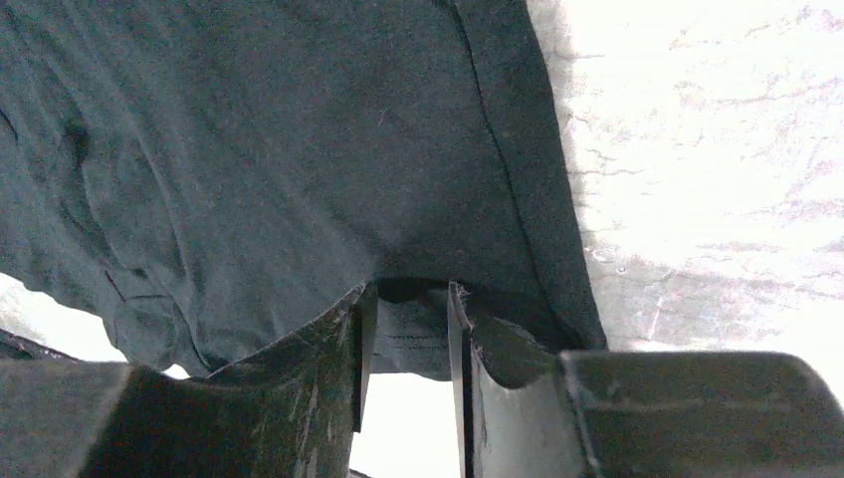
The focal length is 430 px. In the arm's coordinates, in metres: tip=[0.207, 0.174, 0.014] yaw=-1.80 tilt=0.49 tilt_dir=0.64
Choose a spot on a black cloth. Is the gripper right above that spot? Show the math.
Black cloth: pixel (268, 151)
Where the gripper would land: (415, 288)
Error right in the image ≈ -0.052 m
Error up in the image ≈ 0.043 m
Image right, in the arm's axes = (cos(yaw), sin(yaw)) = (cos(-1.80), sin(-1.80)) = (-0.227, -0.974)
Image up, in the arm's axes = (-sin(yaw), cos(yaw)) = (0.974, -0.227)
Move = error right · image right + error up · image up = -0.052 · (-0.227, -0.974) + 0.043 · (0.974, -0.227) = (0.054, 0.041) m
Target = tip + move = (0.207, 0.174) + (0.054, 0.041) = (0.261, 0.215) m
Distance to move = √(0.054² + 0.041²) = 0.068 m
Lined up (within 0.02 m)? 0.068 ≥ 0.02, so no
